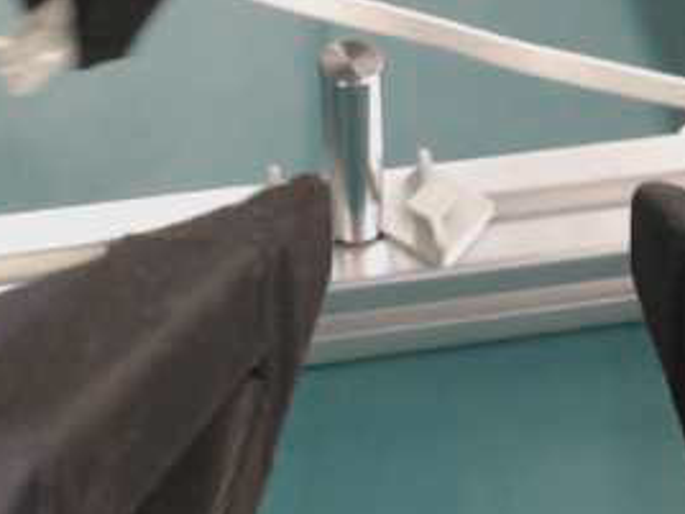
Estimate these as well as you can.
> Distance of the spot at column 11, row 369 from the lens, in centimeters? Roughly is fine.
Somewhere near 9 cm.
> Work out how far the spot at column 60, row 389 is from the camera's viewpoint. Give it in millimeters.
87 mm, roughly.
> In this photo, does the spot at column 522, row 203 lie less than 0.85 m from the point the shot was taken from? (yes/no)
Yes.
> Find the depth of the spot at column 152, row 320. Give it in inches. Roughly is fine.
It's roughly 4 in from the lens.
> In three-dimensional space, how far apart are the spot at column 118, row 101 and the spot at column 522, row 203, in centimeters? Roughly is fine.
approx 11 cm
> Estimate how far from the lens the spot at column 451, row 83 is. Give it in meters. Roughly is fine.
It's roughly 0.41 m from the lens.
